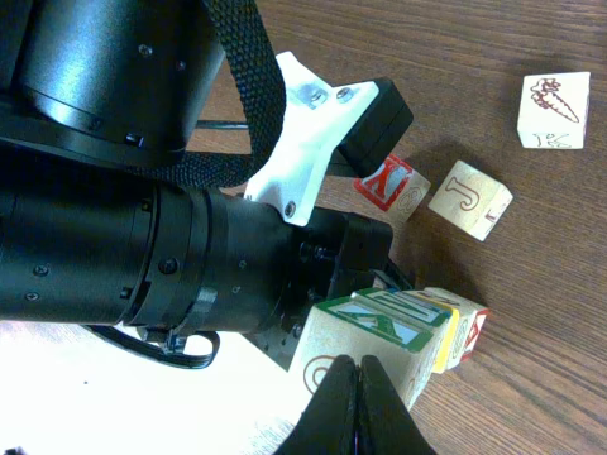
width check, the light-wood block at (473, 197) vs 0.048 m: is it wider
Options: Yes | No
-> No
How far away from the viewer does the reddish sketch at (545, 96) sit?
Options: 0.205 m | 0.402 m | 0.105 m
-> 0.205 m
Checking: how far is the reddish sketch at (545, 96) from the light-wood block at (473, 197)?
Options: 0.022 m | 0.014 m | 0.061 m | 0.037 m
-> 0.061 m
